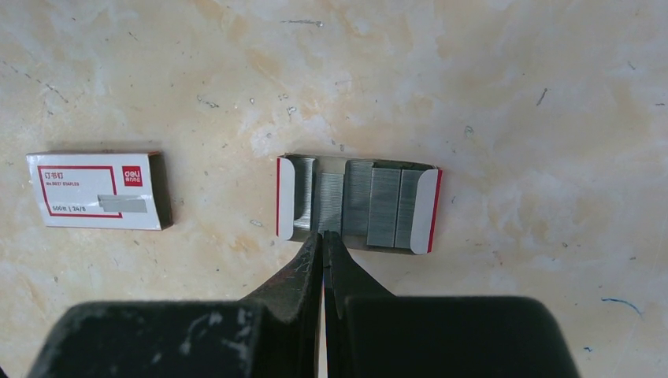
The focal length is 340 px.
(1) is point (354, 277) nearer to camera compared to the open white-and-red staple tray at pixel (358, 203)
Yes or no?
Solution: yes
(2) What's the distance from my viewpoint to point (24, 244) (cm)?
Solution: ~19.8 cm
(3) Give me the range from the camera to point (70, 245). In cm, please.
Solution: ~19.3 cm
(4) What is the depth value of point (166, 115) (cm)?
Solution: ~16.4 cm
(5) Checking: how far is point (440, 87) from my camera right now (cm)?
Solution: ~14.3 cm
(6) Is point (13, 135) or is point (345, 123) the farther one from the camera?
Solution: point (13, 135)
